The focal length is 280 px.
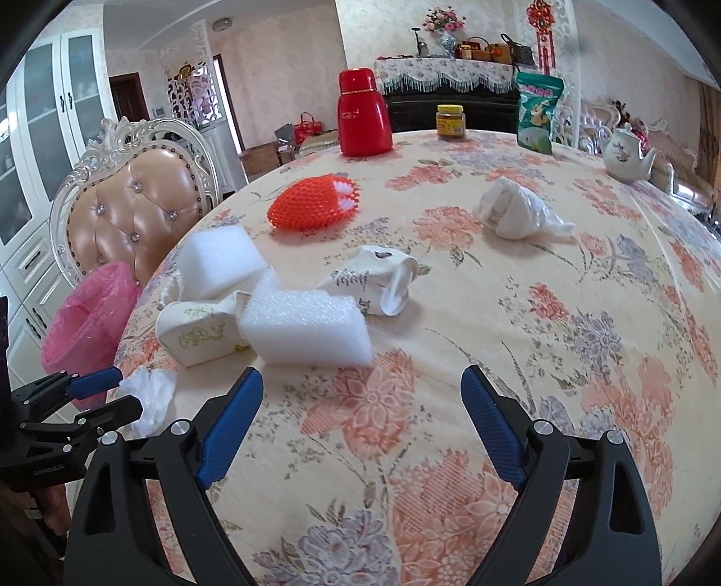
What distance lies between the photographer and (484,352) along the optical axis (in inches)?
7.55

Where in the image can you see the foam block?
[306, 326]

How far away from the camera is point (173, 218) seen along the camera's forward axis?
0.562m

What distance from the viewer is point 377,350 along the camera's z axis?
0.687 feet

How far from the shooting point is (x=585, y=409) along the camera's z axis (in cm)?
13.7

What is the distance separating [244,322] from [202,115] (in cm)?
360.2

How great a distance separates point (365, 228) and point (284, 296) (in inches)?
7.62

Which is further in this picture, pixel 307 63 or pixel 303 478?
pixel 307 63

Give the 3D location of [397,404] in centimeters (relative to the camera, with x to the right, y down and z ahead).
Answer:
(2.3, 7.0, 17.4)

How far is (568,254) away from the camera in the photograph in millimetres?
262

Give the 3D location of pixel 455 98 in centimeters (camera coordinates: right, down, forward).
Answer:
(78.6, -167.9, 179.4)

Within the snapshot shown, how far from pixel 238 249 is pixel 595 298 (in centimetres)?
35.1

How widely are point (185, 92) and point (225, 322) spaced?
3.728 meters

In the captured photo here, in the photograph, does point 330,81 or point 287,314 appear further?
point 330,81

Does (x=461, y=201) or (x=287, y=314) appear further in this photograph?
(x=461, y=201)

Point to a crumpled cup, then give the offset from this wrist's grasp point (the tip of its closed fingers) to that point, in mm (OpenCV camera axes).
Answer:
(383, 283), offset (15, -47, 78)

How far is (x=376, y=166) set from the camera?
1.810ft

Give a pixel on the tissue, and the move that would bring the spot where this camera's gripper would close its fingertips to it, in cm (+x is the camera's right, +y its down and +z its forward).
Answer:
(149, 392), offset (-17.8, 4.2, 4.2)

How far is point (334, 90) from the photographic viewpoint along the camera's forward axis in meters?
3.053

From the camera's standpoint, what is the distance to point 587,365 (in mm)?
161
